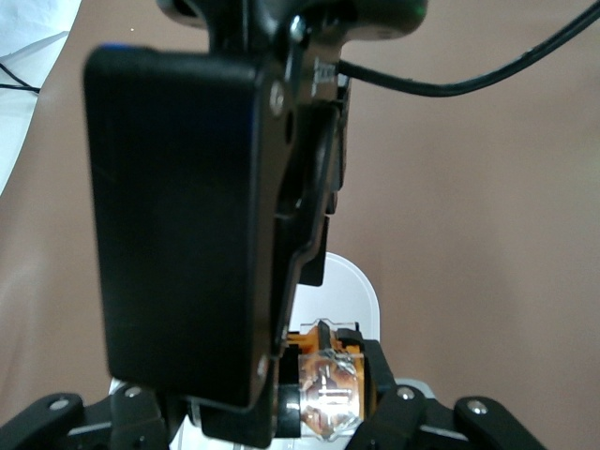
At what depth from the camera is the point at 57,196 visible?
1.807 feet

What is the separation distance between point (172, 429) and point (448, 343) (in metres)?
0.42

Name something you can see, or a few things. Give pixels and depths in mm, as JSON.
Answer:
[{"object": "switch", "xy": [327, 394], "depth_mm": 135}]

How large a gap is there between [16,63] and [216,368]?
80.7 cm

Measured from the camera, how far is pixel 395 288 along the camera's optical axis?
0.49 m

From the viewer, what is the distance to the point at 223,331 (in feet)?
0.28

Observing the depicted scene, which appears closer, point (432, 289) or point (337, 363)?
point (337, 363)

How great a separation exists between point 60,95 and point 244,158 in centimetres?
70.7

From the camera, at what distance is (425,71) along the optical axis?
23.92 inches

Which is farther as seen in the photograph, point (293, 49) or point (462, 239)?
point (462, 239)

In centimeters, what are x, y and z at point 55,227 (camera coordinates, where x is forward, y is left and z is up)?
(53.4, 36.6, 0.2)

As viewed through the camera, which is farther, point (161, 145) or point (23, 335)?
point (23, 335)

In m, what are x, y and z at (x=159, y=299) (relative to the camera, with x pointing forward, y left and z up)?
(0.086, 0.034, -0.017)

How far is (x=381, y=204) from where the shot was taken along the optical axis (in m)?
0.53

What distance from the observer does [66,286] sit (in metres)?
0.50

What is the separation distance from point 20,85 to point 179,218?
752 mm

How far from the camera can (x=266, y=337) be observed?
9.4 cm

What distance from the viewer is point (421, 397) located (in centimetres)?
11.1
